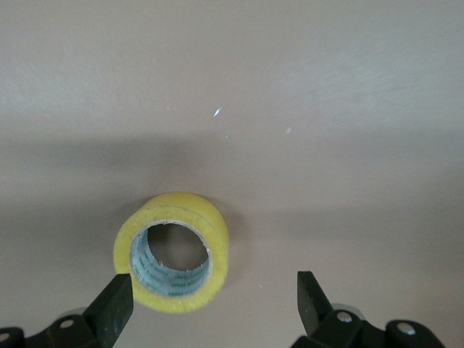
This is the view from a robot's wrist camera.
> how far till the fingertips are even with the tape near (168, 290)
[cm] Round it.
11 centimetres forward.
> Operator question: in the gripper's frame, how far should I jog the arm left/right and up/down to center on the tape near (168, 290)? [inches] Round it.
Go 2 inches left and 3 inches down.
